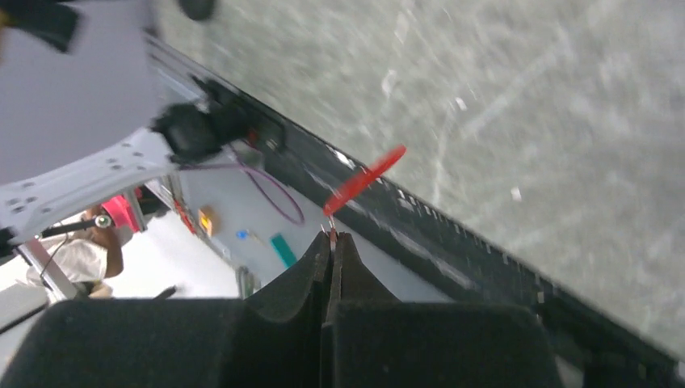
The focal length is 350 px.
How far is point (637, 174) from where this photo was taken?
0.917ft

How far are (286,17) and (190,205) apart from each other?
0.695 metres

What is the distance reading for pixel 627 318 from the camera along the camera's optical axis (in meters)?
0.339

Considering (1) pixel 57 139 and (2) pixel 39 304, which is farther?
(2) pixel 39 304

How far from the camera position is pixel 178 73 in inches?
26.44

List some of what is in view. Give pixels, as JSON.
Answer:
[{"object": "keyring", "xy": [360, 182]}]

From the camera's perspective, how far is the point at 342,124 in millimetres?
463

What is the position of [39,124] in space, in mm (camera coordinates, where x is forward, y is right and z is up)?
(622, -556, 123)

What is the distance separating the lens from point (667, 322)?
317 millimetres

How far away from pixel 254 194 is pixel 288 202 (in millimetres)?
105

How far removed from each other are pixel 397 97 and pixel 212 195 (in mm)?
600

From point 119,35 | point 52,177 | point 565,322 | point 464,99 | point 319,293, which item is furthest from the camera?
point 119,35

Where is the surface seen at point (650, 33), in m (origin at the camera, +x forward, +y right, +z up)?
(0.238, 0.207, 0.109)

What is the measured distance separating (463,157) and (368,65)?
5.78 inches

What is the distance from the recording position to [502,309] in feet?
0.107

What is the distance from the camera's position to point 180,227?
3.067 meters

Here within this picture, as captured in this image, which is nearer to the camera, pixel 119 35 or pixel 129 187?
pixel 129 187

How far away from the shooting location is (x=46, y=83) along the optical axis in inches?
23.69
